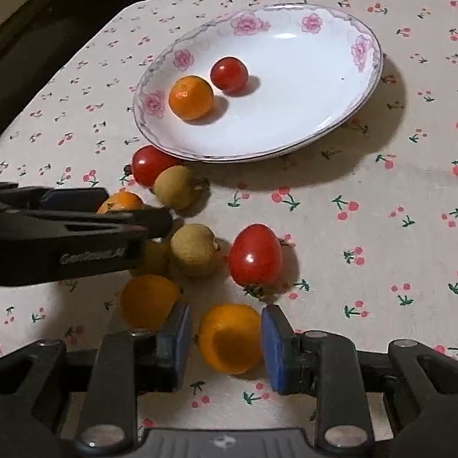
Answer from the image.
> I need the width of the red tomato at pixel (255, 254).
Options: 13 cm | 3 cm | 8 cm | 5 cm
3 cm
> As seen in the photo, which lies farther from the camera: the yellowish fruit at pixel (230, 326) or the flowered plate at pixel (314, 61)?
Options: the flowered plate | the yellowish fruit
the flowered plate
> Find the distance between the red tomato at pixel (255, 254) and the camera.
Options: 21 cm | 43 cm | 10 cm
21 cm
